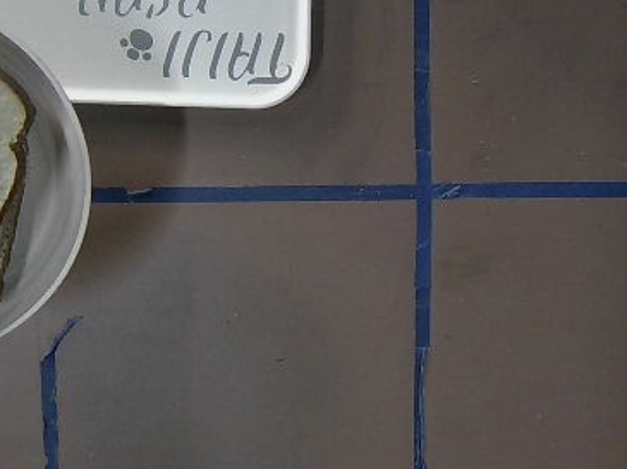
Is point (478, 136) more than 20 cm from where the picture was taken? (Y/N)
Y
Is point (389, 320) more than 20 cm from where the picture was taken? (Y/N)
Y
Is point (395, 141) more than 69 cm from where the picture was taken? (Y/N)
N
Is point (54, 244) more than 20 cm from where the picture was taken? (Y/N)
Y
Is point (541, 359) more than 70 cm from where the picture was taken? (Y/N)
N
Is point (71, 351) more than 110 cm from where the picture was taken? (Y/N)
N
Please tell me the depth of point (505, 21) as seen from the camera. Give it in cm.
~48 cm
